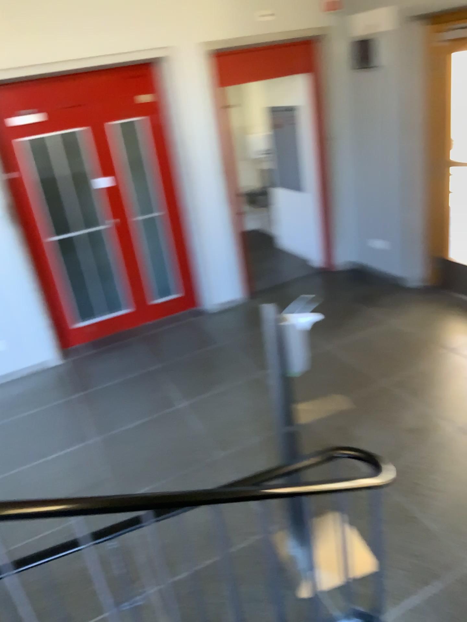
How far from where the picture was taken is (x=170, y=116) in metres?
4.69

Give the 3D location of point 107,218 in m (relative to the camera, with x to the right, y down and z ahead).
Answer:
(-1.15, -0.79, 4.79)

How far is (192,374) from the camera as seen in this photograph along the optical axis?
4266mm

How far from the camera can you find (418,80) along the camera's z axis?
14.6 ft

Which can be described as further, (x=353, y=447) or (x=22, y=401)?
(x=22, y=401)

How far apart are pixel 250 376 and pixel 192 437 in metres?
0.78

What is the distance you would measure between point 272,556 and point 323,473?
18.6 inches

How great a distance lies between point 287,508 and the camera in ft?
8.84

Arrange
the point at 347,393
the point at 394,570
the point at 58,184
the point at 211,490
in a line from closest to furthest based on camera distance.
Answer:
the point at 211,490 < the point at 394,570 < the point at 347,393 < the point at 58,184

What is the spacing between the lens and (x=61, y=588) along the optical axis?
258 cm

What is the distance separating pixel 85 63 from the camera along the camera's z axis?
4160 mm

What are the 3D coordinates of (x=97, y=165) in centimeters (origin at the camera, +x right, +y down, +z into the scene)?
(-122, -125, 471)

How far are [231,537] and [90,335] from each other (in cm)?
281

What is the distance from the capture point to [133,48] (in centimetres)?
432

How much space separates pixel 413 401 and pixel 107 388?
236 cm

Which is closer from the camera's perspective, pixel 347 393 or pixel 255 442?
pixel 255 442

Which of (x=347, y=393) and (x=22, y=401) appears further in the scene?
(x=22, y=401)

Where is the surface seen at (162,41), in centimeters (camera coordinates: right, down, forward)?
(-59, -223, 442)

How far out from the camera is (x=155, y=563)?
262cm

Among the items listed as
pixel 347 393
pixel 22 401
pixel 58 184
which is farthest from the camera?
pixel 58 184

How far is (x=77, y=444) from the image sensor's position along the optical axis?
3629mm

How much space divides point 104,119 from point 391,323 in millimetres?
3102

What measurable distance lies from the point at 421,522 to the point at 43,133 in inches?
159
